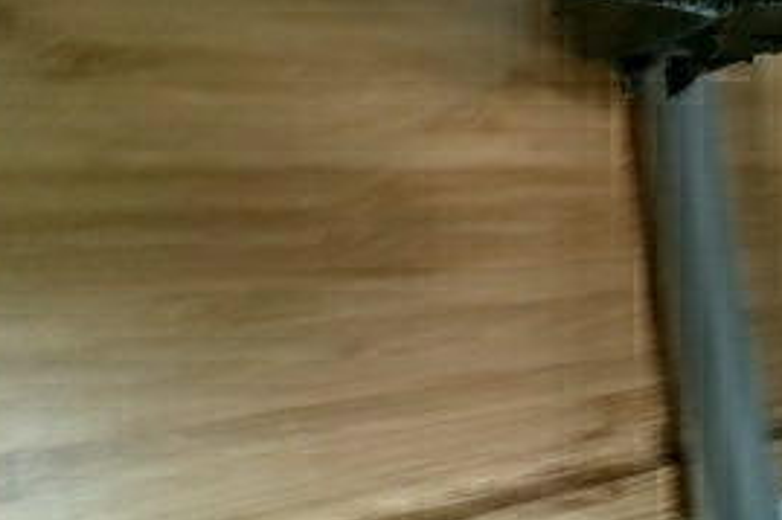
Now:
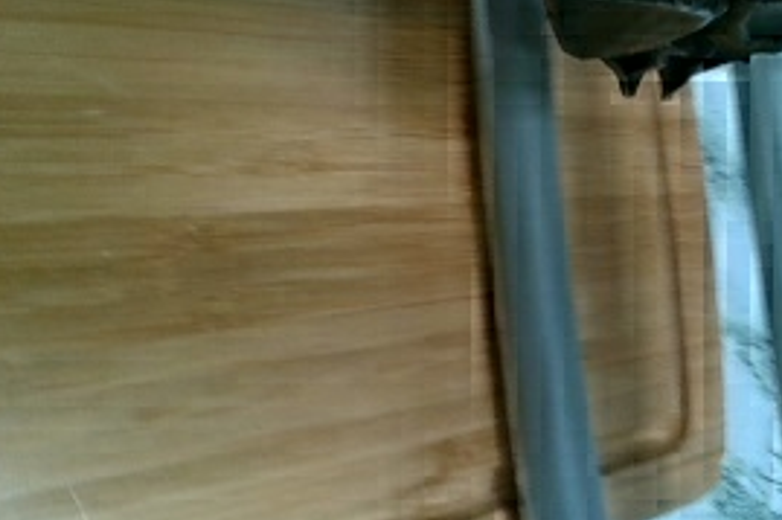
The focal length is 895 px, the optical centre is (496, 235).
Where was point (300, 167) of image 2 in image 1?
[476, 126]
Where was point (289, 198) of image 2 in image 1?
[466, 156]
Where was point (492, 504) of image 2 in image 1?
[657, 459]
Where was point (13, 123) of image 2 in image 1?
[230, 78]
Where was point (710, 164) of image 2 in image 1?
out of view
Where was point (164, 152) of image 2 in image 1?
[357, 108]
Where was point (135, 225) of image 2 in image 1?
[333, 174]
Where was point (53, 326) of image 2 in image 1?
[266, 263]
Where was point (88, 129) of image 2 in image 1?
[293, 85]
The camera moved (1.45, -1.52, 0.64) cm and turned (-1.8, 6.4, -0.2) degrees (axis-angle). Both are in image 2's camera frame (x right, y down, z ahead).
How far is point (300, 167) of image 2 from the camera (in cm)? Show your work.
In image 1: (476, 126)
Lens distortion: small
Without the rotation = (476, 126) rotated by (1.8, -6.4, 0.2) degrees = (375, 96)
Shift in x = 375 - 300 = 75 px
Pixels from centre = 375 - 496 = -121 px
Depth = (focal length · move right - pixels from centre · move ahead) / shift = (895 · 1.45 - (-121) · 0.64) / 75 = (1297.75 - (-77.44)) / 75 = 1375.19 / 75 = 18.3 cm
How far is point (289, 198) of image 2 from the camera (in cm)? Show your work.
In image 1: (466, 156)
Lens distortion: small
Without the rotation = (466, 156) rotated by (1.8, -6.4, 0.2) degrees = (365, 126)
Shift in x = 365 - 289 = 76 px
Pixels from centre = 365 - 496 = -131 px
Depth = (focal length · move right - pixels from centre · move ahead) / shift = (895 · 1.45 - (-131) · 0.64) / 76 = (1297.75 - (-83.84)) / 76 = 1381.59 / 76 = 18.2 cm
